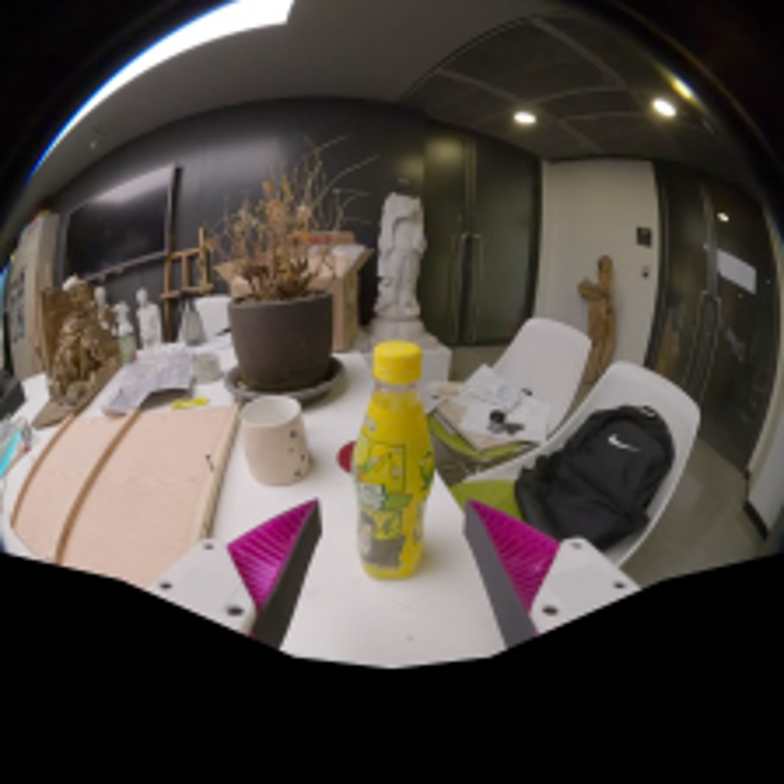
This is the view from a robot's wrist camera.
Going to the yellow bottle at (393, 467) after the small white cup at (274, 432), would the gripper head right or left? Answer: right
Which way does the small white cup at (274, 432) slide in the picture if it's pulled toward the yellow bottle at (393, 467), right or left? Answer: right
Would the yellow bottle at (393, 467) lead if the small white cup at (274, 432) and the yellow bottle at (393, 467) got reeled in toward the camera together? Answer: yes
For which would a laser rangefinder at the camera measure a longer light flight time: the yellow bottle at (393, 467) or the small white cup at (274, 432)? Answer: the small white cup
